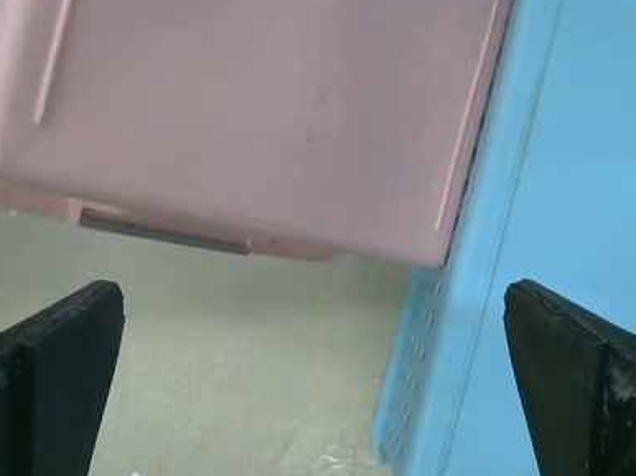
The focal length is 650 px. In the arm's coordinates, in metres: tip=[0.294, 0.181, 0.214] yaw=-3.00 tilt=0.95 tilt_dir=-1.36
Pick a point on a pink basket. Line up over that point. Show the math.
Pink basket: at (216, 35)
Going straight down, the gripper lands at: (349, 274)
Gap right in the image ~ -0.032 m
Gap up in the image ~ 0.074 m
Image right, in the arm's axes = (cos(yaw), sin(yaw)) = (cos(-3.00), sin(-3.00)) = (-0.990, -0.141)
Image up, in the arm's axes = (-sin(yaw), cos(yaw)) = (0.141, -0.990)
Move = gap right * image right + gap up * image up = -0.032 * (-0.990, -0.141) + 0.074 * (0.141, -0.990) = (0.042, -0.069) m
New position = tip + move = (0.294, 0.181) + (0.042, -0.069) = (0.336, 0.112) m
Distance to move = sqrt(0.042**2 + (-0.069)**2) = 0.081 m
Lined up before the move (within 0.02 m)? 0.081 >= 0.02, so no
